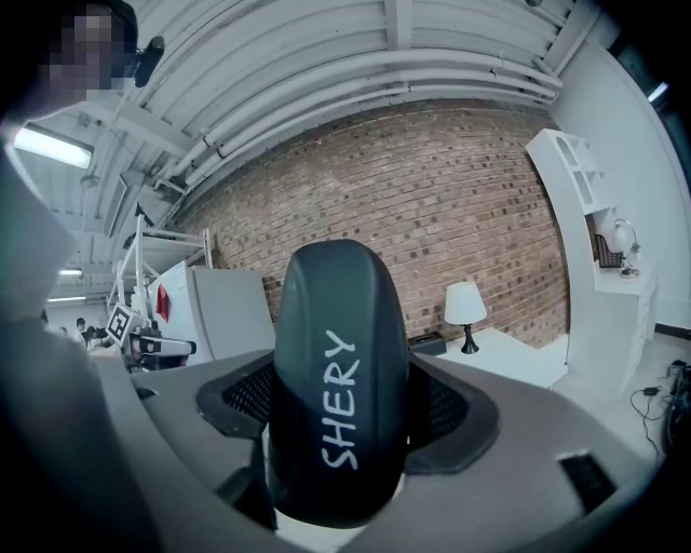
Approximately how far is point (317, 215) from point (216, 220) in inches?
41.60

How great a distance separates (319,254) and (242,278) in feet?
3.293

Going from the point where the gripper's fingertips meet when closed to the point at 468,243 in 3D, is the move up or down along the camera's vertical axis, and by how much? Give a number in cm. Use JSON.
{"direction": "up", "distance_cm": 23.8}

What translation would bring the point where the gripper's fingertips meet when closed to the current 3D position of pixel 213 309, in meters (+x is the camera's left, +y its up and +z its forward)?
(0.626, -0.122, 0.535)

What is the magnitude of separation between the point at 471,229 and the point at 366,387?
3.876 feet

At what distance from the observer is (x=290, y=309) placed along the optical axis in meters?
0.086

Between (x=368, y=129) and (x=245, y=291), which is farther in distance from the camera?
(x=368, y=129)

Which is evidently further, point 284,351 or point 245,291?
point 245,291

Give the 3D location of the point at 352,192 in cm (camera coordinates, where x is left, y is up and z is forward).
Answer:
(-4.3, 53.5, 102.4)

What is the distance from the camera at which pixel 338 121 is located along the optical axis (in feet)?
3.477

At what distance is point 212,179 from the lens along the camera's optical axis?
1.294 meters

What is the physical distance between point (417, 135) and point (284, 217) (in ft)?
3.831

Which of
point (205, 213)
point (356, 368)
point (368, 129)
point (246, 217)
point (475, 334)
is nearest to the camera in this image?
point (356, 368)

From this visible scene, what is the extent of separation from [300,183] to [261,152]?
612 millimetres

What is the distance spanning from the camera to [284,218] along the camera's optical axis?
1.115 metres

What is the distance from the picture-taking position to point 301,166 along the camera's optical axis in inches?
43.41

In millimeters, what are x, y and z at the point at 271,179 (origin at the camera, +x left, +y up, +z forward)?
(605, 756, 1152)

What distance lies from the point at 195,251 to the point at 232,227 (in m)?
0.458

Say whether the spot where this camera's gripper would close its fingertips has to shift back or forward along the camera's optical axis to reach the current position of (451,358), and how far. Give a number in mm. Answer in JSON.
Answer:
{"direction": "forward", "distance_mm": 609}

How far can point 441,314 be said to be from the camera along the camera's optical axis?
35.76 inches

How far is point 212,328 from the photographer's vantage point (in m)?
0.603

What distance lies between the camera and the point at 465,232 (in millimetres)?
884

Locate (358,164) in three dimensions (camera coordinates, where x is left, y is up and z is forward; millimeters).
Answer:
(-90, 758, 1019)

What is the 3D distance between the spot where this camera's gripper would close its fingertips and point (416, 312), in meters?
0.958

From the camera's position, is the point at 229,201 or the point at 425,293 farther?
the point at 229,201

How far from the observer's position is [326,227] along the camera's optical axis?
1.053 meters

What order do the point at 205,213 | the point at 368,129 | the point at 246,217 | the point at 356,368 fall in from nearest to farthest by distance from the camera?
the point at 356,368 → the point at 368,129 → the point at 246,217 → the point at 205,213
